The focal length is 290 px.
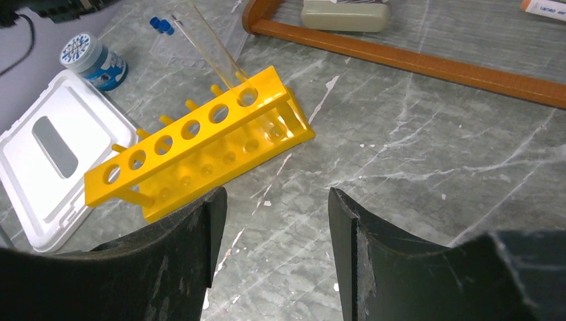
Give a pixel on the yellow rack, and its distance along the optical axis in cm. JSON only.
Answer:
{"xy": [213, 157], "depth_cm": 35.3}

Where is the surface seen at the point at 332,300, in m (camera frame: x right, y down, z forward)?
(0.041, 0.131, 0.268)

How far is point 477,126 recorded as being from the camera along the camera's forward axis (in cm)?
28.3

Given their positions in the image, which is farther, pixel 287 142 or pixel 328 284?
pixel 287 142

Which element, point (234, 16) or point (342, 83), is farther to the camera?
point (234, 16)

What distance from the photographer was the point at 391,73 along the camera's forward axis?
1.097 ft

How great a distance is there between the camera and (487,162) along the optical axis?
0.881 feet

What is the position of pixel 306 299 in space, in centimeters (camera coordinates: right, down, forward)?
(1.8, 13.4, 27.6)

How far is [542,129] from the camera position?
0.264 m

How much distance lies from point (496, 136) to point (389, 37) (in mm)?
163

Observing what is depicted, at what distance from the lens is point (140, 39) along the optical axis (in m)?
0.520

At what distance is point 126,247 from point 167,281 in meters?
0.015

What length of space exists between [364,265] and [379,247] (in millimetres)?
12

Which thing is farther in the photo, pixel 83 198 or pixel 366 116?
pixel 83 198

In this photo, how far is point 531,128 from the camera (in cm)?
26.7

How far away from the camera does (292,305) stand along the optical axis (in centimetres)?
27.8

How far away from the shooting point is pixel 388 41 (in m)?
0.344

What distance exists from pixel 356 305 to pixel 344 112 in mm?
270
